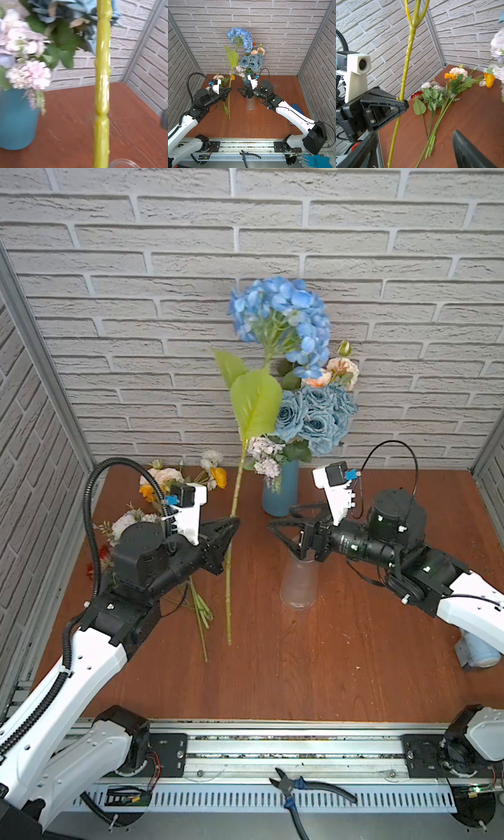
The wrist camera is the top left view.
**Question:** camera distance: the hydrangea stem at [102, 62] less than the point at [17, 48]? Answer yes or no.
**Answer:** yes

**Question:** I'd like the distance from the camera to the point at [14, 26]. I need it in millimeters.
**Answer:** 256 millimeters

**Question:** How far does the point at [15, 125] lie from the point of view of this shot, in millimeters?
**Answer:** 416 millimeters

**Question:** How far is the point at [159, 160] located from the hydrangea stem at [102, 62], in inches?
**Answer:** 23.9 inches

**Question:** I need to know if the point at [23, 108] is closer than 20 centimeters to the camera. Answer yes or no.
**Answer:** no

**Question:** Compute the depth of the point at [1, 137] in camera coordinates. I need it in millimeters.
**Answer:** 434 millimeters

